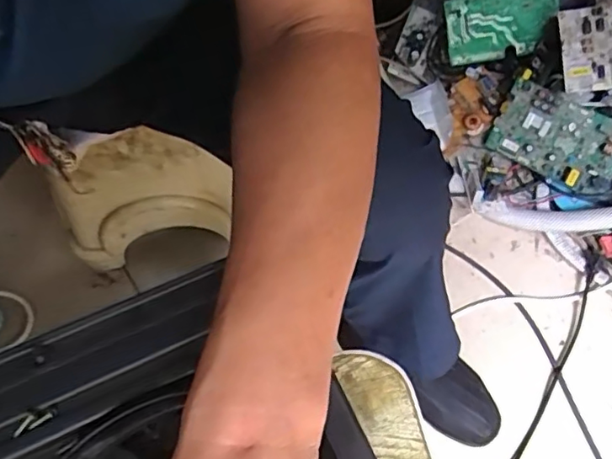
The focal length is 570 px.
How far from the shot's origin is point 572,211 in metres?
0.90

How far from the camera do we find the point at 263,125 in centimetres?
31.5

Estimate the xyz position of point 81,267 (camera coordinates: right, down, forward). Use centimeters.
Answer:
(-34.3, 6.1, 97.1)

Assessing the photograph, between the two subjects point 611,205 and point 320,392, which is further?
point 611,205

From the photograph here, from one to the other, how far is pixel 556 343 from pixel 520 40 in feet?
1.70

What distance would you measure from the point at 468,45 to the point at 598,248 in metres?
0.41

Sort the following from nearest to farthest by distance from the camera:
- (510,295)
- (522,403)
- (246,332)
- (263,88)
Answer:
1. (246,332)
2. (263,88)
3. (522,403)
4. (510,295)

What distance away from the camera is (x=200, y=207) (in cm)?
84.9

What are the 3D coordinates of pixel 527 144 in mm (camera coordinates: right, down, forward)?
(369, -142, 914)

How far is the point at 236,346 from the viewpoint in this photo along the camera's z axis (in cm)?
25.6

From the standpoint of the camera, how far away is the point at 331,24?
32.5 cm

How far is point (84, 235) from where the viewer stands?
0.88 m

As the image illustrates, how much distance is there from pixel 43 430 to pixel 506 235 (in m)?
0.73

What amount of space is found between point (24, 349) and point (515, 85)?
2.696 ft

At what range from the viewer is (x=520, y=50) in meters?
0.97

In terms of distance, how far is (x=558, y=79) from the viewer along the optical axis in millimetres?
882

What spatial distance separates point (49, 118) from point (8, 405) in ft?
1.15

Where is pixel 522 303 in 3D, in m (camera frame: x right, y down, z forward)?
(0.336, 0.115, 0.847)

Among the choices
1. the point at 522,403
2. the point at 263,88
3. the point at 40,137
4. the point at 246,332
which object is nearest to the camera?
the point at 246,332

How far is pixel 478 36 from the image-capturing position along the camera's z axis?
96.2 centimetres

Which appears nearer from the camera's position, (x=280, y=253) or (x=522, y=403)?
(x=280, y=253)

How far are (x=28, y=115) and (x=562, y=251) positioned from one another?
2.423 ft

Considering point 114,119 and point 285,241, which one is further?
point 114,119
